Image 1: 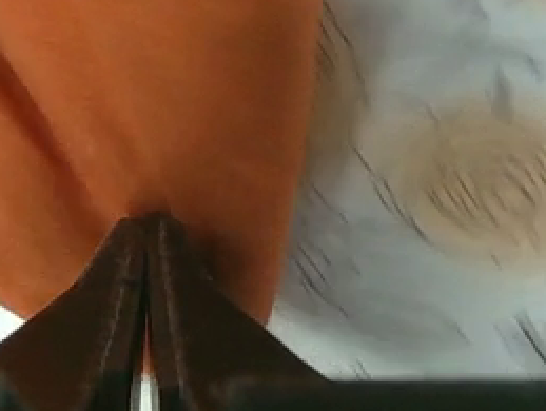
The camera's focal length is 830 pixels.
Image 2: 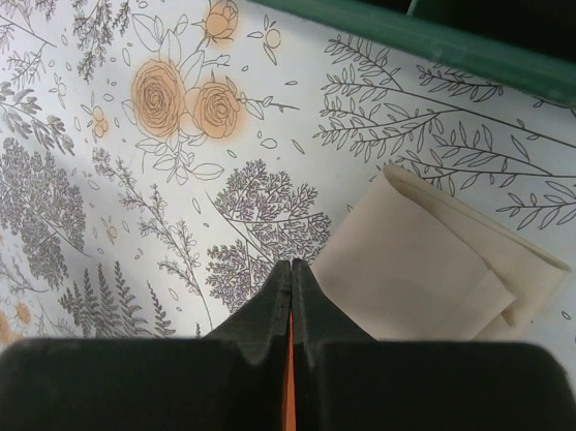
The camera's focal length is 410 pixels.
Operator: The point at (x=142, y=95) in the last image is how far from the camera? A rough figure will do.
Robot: 0.22 m
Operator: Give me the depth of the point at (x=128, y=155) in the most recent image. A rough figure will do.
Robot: 0.23 m
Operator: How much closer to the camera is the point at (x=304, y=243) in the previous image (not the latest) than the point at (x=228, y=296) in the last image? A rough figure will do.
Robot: 0.07 m
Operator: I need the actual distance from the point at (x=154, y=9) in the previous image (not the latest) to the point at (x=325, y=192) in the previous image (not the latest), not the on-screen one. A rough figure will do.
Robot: 0.04 m
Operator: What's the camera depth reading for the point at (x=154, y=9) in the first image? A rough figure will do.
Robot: 0.13 m
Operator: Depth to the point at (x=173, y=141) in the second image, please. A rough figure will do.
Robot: 0.21 m
